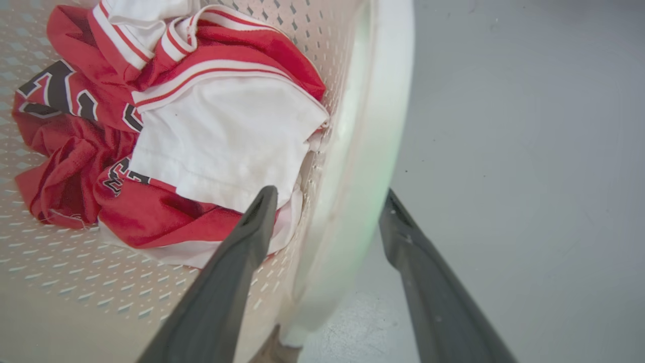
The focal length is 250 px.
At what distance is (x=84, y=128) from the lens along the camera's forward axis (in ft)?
0.666

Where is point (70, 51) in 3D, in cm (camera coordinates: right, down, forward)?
(-20.4, -10.4, 19.2)

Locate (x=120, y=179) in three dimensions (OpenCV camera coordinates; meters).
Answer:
(-0.177, 0.001, 0.216)

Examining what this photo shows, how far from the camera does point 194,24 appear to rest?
0.212m

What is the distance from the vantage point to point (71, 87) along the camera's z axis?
0.637 ft

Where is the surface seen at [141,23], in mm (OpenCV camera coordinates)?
(-150, -130, 202)

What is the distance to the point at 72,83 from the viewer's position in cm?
19.4

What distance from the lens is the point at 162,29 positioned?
20.7 cm

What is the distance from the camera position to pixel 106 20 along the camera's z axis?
7.62 inches

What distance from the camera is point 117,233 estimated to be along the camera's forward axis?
208 mm

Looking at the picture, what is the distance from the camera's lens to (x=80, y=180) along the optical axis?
21.2cm

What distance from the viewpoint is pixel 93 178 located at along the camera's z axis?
211 millimetres

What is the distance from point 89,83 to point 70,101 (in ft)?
0.069
